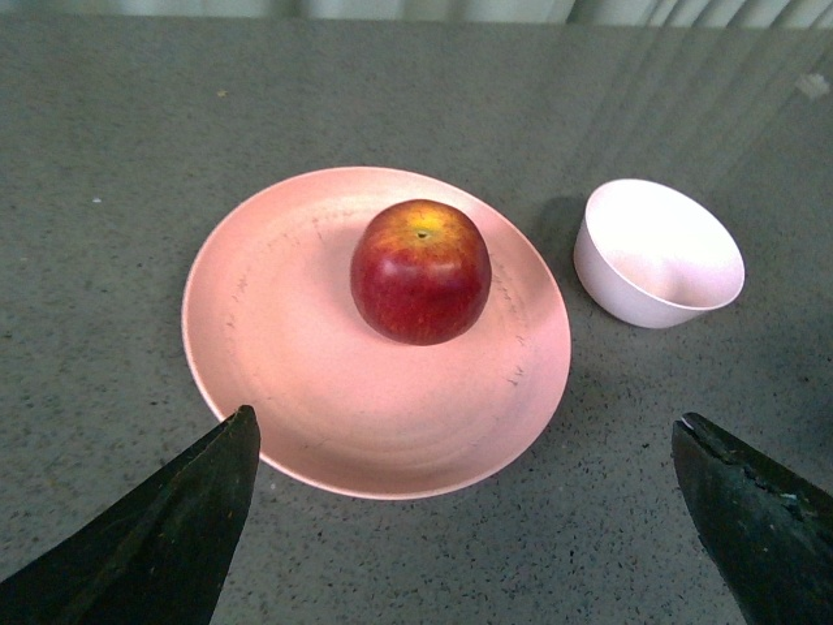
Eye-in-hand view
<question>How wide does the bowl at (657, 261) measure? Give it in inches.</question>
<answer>approx. 4.5 inches</answer>
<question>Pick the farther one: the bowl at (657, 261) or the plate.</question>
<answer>the bowl</answer>
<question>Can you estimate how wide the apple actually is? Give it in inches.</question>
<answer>approx. 3.0 inches</answer>
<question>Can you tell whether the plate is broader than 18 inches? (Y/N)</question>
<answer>N</answer>
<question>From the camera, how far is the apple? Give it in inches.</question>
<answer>approx. 10.3 inches</answer>
